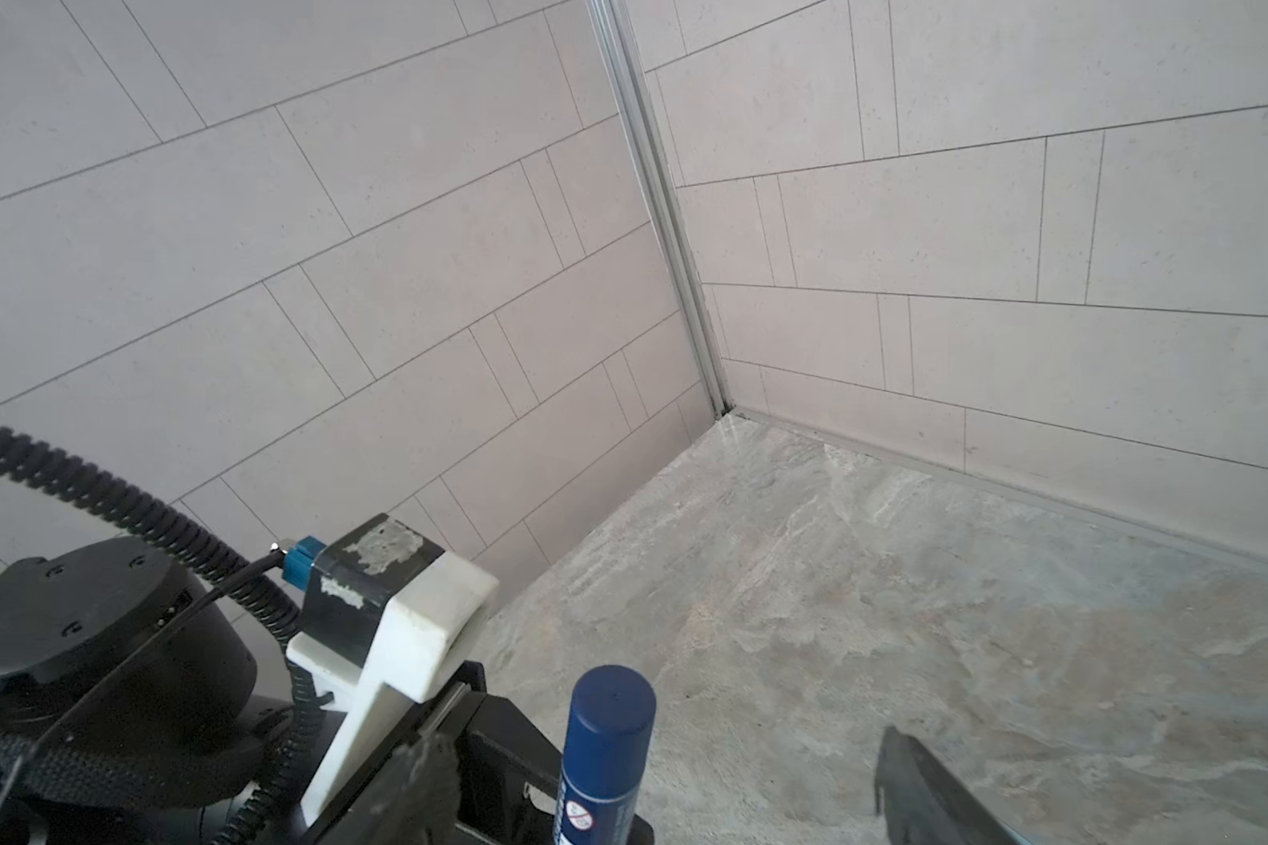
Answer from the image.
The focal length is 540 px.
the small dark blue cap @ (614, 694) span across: 0.9 inches
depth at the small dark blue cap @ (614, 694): 6.2 inches
